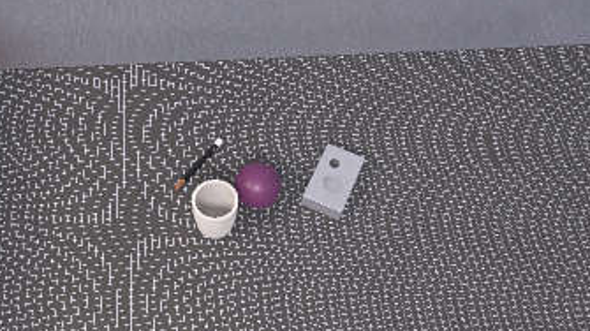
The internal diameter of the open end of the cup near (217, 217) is 54 millimetres.
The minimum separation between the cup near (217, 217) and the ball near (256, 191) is 10 millimetres.
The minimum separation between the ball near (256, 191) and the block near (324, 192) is 33 millimetres.
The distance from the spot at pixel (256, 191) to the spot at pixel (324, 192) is 106 millimetres.
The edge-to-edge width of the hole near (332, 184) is 29 millimetres.
